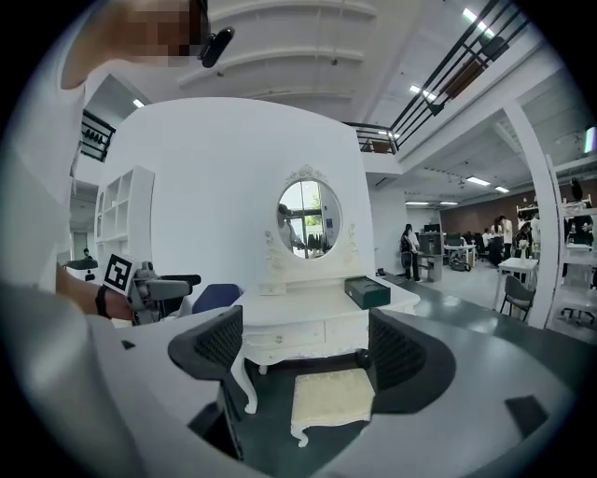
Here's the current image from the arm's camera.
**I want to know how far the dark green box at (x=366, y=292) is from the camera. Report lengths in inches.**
21.5

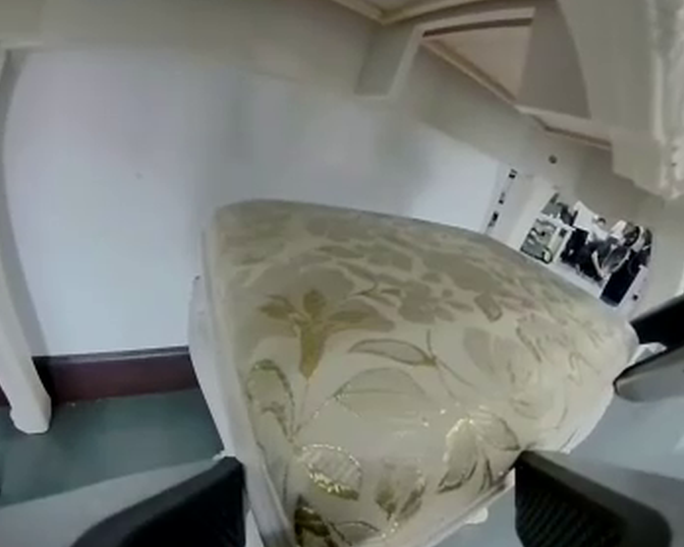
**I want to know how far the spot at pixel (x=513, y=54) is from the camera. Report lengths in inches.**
10.5

